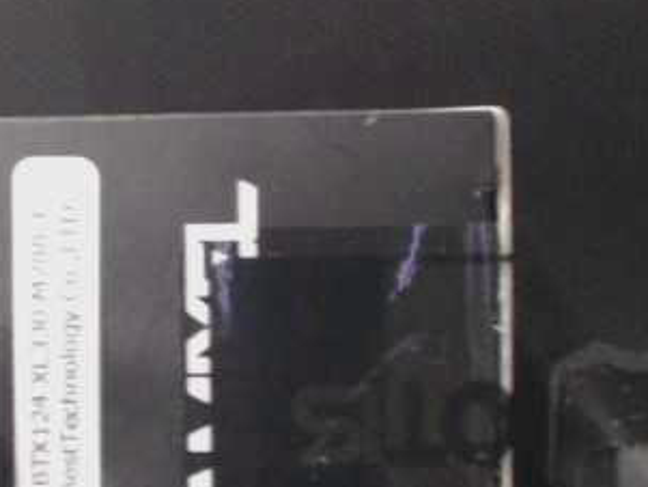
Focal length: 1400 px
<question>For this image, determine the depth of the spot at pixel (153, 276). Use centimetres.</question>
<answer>Maybe 12.8cm.</answer>
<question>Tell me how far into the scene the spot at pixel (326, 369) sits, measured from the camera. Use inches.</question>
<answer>Approximately 5.0in.</answer>
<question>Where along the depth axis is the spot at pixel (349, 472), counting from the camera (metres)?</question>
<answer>It's about 0.126m away.</answer>
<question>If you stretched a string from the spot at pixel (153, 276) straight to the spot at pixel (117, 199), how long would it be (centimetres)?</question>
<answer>0.8cm</answer>
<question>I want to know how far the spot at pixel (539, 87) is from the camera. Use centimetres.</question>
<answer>I'd estimate 17.2cm.</answer>
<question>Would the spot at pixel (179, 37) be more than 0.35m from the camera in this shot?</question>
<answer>no</answer>
